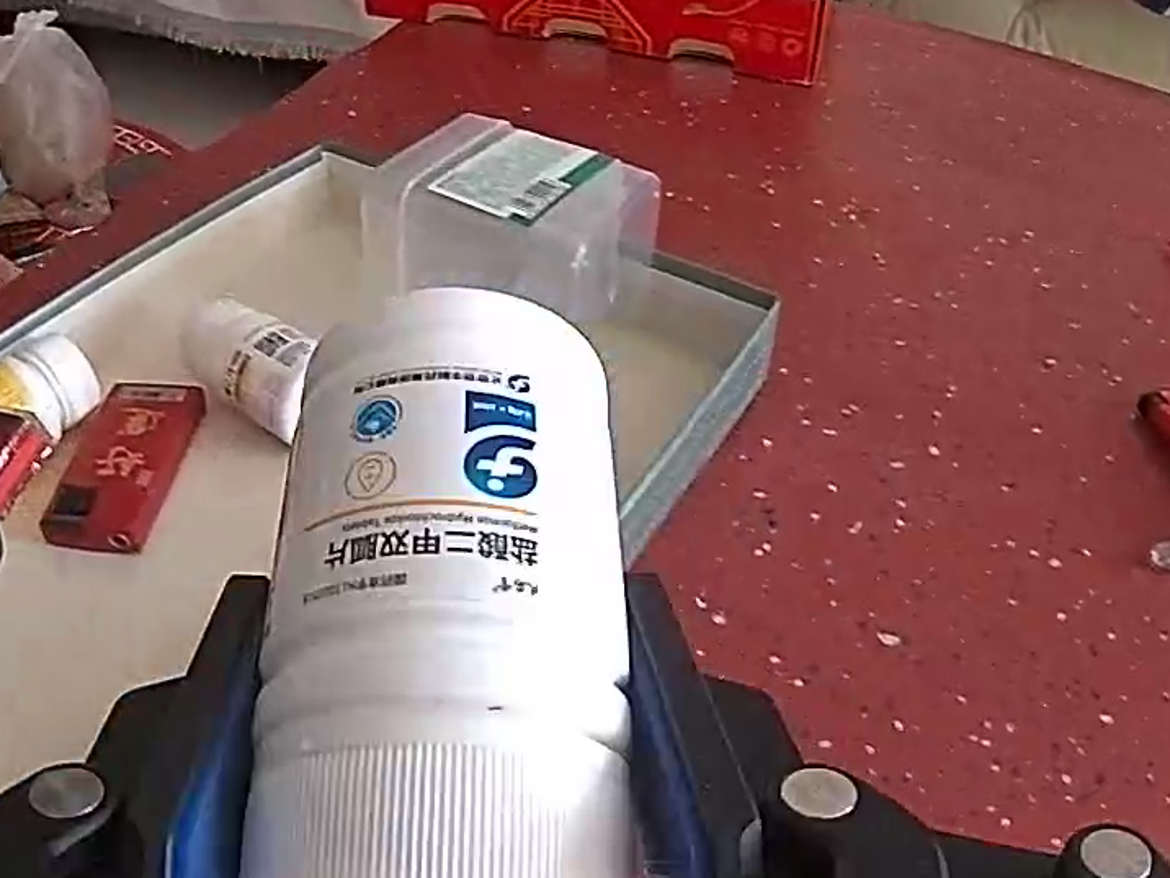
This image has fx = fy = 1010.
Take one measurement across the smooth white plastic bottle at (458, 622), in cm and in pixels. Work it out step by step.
True size ~ 3.5 cm
Edge pixels: (267, 622), (625, 622)
Apparent size = 625 - 267 = 358 px
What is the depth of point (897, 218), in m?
0.428
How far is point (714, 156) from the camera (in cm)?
47.5
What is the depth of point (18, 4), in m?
1.790
